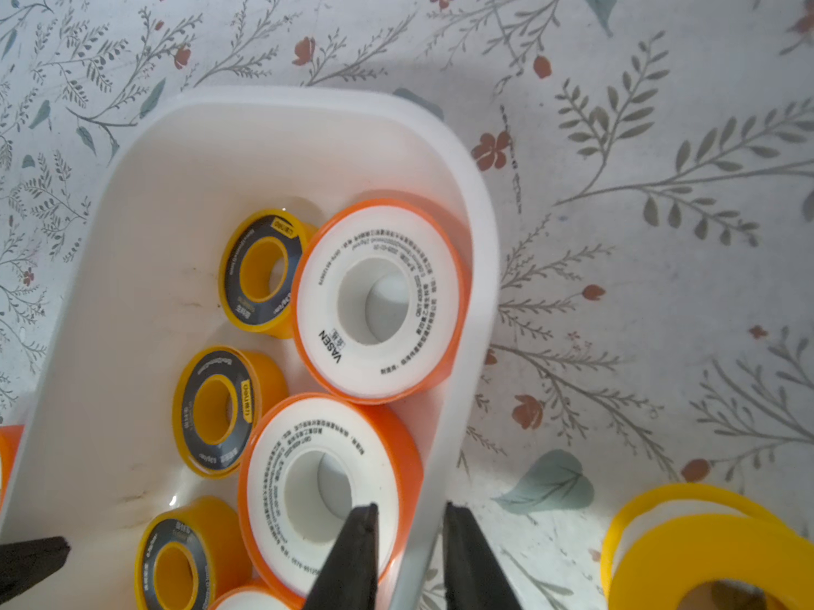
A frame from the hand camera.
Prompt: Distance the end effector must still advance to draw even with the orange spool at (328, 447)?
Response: Approximately 42 millimetres

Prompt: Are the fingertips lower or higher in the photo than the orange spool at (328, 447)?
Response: Lower

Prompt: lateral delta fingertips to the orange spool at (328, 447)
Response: Left by 31 millimetres

